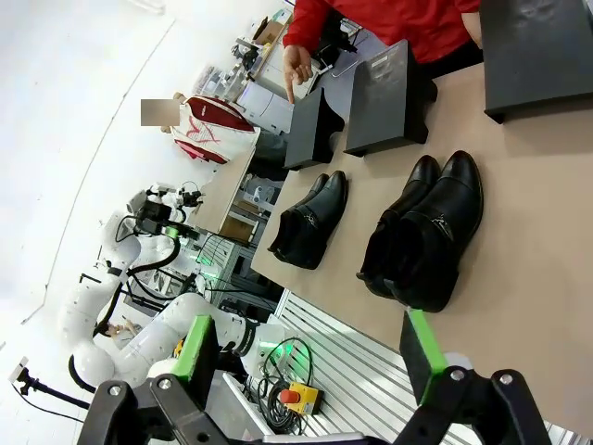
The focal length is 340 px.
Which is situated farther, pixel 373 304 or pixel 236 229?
pixel 236 229

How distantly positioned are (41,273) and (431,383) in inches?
202.54

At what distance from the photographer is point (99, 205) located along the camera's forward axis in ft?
13.303

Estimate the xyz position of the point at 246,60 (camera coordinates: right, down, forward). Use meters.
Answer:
(-0.698, -2.289, 4.151)

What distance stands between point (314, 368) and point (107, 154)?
4.356m

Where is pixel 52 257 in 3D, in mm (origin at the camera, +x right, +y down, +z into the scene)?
(-3389, 388, 3776)

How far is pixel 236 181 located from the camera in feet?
6.834

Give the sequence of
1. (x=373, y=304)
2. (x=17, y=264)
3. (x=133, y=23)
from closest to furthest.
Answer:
(x=373, y=304) < (x=17, y=264) < (x=133, y=23)

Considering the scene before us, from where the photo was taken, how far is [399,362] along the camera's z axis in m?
0.651

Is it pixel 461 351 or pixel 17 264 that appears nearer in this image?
pixel 461 351

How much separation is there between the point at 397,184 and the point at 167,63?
473.4cm

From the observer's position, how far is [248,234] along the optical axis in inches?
159.60

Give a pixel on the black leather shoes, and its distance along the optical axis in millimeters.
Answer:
[426,241], 440 millimeters

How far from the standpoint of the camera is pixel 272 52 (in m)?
4.032

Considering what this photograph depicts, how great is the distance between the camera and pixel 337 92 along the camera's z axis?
3.538 meters

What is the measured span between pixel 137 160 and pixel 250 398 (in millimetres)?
4067

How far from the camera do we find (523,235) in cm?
38.8

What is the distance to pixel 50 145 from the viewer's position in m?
3.636
